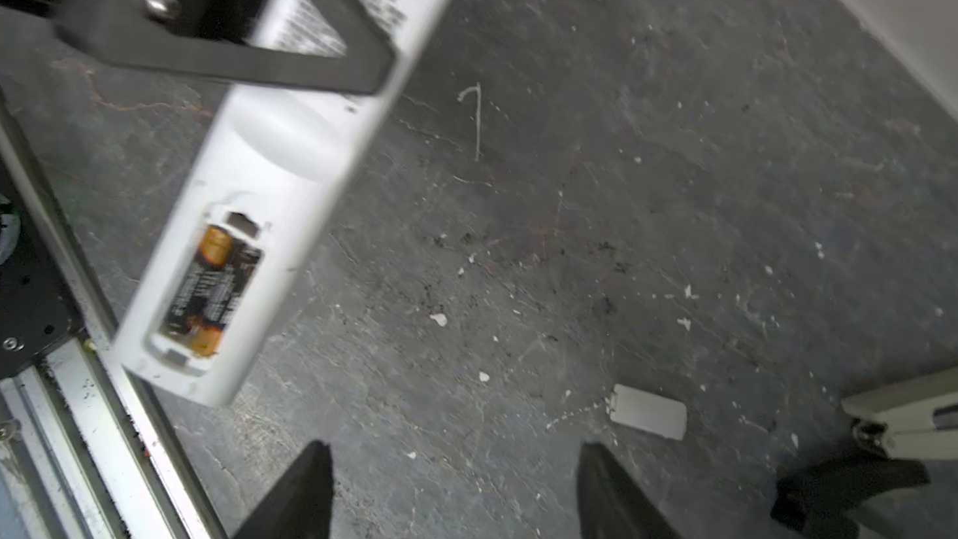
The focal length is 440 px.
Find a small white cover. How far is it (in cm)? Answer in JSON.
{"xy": [649, 412], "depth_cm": 32.8}
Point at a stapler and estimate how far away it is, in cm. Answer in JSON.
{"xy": [945, 416], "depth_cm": 32.4}
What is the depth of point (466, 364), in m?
0.333
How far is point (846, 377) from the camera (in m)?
0.354
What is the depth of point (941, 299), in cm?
37.8
